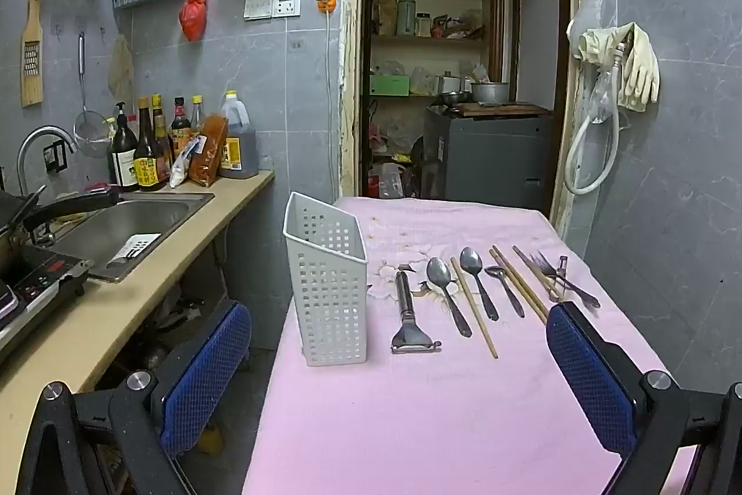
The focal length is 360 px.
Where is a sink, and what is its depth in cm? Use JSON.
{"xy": [131, 227], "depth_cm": 79.3}
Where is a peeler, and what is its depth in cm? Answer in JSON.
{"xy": [406, 312], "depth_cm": 46.0}
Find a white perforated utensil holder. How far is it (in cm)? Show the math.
Position in the image: (327, 289)
Endpoints: (291, 283), (367, 271)
Size in the image = sqrt((367 - 291)**2 + (283 - 271)**2) = 77 px
True size ~ 7.3 cm
Distance = focal length * true size / size in the image = 360 * 7.3 / 77 = 34.1 cm
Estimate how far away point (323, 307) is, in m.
0.339
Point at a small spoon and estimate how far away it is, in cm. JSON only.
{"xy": [501, 276], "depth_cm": 55.4}
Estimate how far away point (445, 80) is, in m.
2.138
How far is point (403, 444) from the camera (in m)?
0.274
